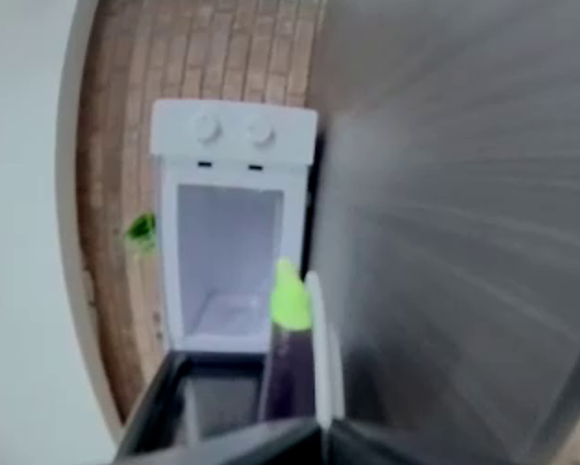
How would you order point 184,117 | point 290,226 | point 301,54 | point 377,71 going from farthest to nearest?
point 301,54, point 290,226, point 184,117, point 377,71

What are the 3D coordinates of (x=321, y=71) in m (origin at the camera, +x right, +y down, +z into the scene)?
(0.056, -0.322, 0.533)

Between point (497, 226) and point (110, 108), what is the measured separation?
3.229 feet

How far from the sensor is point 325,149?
411 millimetres

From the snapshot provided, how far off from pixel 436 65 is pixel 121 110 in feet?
2.953

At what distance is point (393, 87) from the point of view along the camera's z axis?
0.593 feet

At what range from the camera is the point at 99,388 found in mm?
793

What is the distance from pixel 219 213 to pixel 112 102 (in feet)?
1.644

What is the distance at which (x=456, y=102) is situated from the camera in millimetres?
109

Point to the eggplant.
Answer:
[284,347]

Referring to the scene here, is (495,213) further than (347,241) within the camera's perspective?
No

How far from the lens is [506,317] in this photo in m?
0.071

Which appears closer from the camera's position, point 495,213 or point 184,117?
point 495,213

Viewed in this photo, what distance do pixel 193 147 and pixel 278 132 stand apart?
12.3 cm

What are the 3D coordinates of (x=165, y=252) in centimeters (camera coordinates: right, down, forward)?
(-20.4, 2.9, 44.7)

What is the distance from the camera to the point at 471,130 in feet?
0.322

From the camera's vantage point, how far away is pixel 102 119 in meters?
0.766

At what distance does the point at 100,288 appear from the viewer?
0.837 metres
